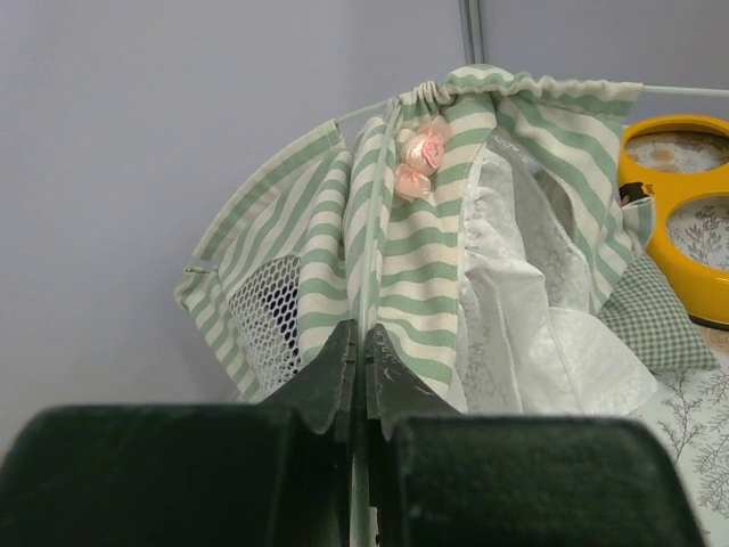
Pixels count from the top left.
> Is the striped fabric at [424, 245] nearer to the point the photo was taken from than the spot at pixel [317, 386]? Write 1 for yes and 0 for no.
0
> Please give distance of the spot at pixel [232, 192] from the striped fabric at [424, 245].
I'd say 36.3 centimeters.
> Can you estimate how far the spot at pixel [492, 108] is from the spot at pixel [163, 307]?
Best guess: 39.0 centimeters.
